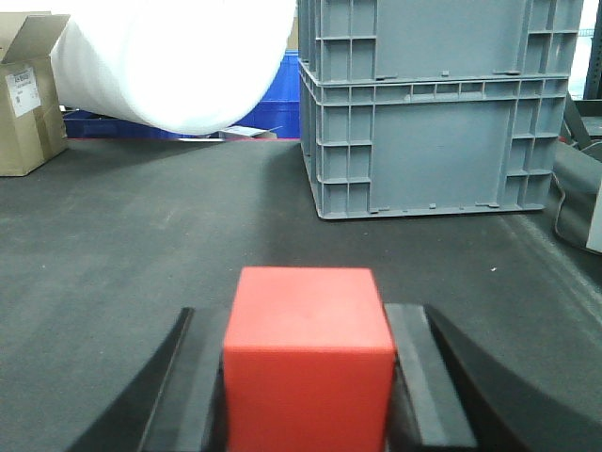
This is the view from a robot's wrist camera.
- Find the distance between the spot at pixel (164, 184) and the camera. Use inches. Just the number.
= 39.8
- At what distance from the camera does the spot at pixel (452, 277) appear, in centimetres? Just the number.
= 63.1
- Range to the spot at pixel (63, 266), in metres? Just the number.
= 0.679
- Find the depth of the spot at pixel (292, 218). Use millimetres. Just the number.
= 823
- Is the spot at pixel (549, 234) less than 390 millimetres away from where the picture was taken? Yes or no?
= no
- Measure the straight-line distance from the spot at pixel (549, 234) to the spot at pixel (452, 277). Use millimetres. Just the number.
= 218
